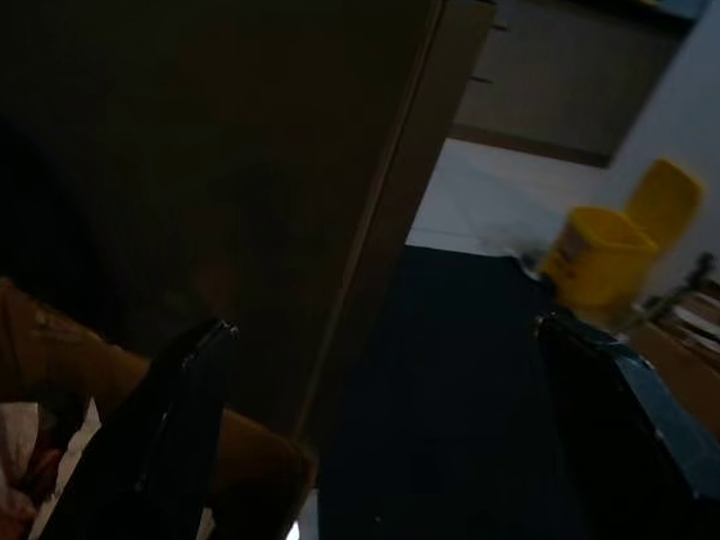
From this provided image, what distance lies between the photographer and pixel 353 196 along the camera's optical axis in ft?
1.871

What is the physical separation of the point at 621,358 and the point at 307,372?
67.0 centimetres

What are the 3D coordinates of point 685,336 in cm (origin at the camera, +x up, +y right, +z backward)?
(-14.8, 72.4, -117.9)

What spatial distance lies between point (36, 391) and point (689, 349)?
4.054 feet

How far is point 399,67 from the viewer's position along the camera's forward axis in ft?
1.614

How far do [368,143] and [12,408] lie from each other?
0.387 metres

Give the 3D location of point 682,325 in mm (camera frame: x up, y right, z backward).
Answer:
(-124, 723, -1191)

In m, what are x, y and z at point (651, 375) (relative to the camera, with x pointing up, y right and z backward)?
(-0.016, 0.045, -0.081)

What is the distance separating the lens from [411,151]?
21.61 inches

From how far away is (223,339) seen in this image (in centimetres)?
11.2

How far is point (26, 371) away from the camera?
46.4 centimetres

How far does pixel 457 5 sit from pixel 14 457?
20.30 inches

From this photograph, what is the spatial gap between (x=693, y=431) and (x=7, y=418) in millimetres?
448

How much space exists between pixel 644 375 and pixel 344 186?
0.495 m

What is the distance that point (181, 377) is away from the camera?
0.262 feet

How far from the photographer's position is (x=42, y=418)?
409mm

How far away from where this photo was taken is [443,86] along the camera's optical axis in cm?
51.1

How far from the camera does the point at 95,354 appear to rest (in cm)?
44.4
